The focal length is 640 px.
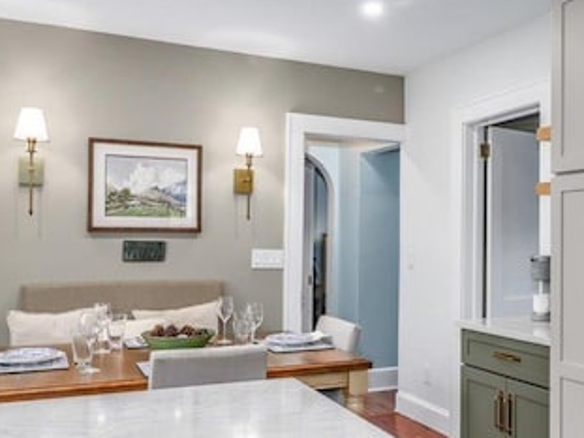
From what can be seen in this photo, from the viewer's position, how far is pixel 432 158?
4.40m

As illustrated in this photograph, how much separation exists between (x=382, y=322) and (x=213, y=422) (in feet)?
14.1

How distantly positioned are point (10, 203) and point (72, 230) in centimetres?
35

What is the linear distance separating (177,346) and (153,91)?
2.05 m

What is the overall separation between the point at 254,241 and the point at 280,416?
3016mm

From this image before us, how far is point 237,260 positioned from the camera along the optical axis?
4.34m

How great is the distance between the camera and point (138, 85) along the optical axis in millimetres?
4197

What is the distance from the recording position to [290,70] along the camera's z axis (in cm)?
452

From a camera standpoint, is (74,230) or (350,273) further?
(350,273)

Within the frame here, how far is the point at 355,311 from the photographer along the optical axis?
5.55 metres

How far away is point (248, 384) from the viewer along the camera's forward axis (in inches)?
67.5

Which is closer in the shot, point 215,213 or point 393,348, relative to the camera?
point 215,213

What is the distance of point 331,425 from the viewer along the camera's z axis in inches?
50.8

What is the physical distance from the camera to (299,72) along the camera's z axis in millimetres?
4542

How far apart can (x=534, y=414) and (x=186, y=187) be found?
2.61 m

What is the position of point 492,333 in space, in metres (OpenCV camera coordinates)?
(0.89, 0.51, 2.74)

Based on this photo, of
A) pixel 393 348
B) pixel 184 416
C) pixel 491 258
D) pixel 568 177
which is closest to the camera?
pixel 184 416

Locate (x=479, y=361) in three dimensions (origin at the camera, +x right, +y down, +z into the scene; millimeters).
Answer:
(864, 657, 2852)

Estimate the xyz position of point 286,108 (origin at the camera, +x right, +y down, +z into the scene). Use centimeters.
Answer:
(-2, -76, 449)

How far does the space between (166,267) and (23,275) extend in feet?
2.57

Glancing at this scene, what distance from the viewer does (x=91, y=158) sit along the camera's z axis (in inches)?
161

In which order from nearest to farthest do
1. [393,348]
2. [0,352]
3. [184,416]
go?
1. [184,416]
2. [0,352]
3. [393,348]
